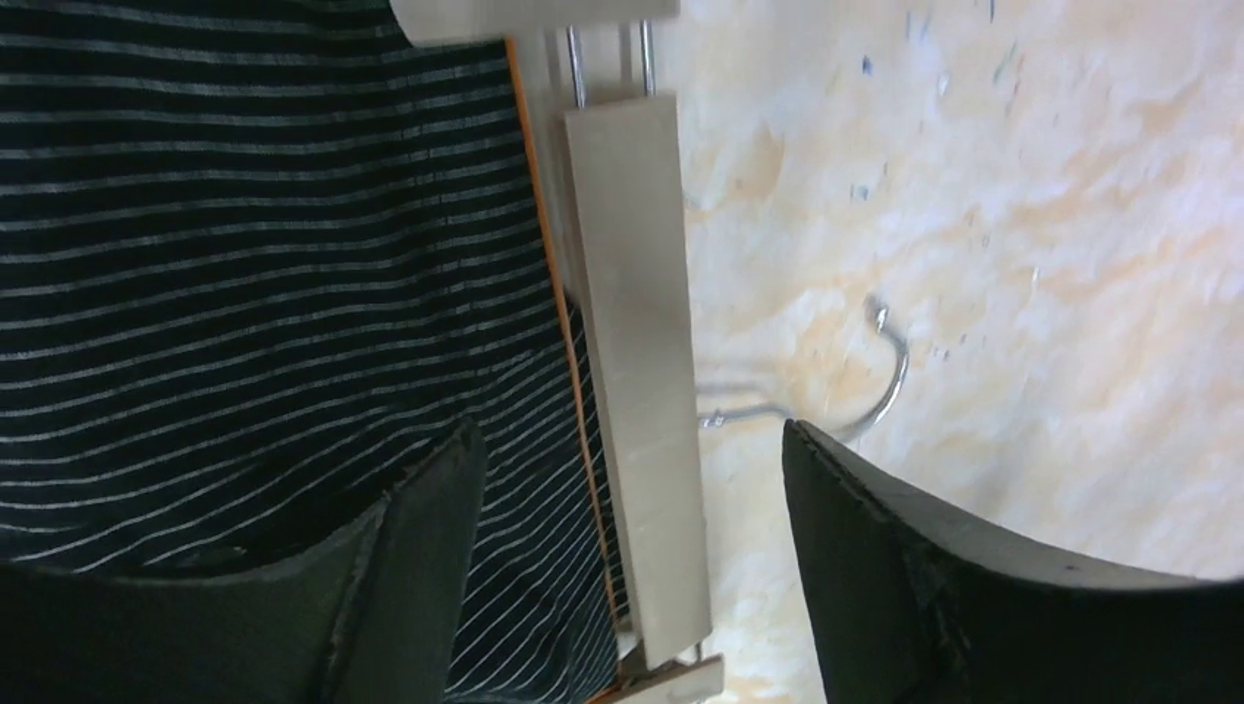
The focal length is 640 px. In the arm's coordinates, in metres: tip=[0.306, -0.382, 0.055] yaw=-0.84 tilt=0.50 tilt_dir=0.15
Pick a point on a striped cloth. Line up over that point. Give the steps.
Striped cloth: pixel (277, 292)
Where the gripper would land: (608, 388)
Offset right in the picture ~ -0.069 m
Offset up in the picture ~ 0.040 m
Picture right, in the arm's axes = (cos(yaw), sin(yaw)) = (cos(-0.84), sin(-0.84)) = (0.667, -0.745)
Picture up, in the arm's axes = (-sin(yaw), cos(yaw)) = (0.745, 0.667)
Move = offset right * picture right + offset up * picture up = -0.069 * (0.667, -0.745) + 0.040 * (0.745, 0.667) = (-0.016, 0.078) m
Goal = tip + move = (0.306, -0.382) + (-0.016, 0.078) = (0.290, -0.304) m
Distance to move = sqrt((-0.016)**2 + 0.078**2) = 0.080 m
Lined up before the move (within 0.02 m)? 0.080 >= 0.02, so no
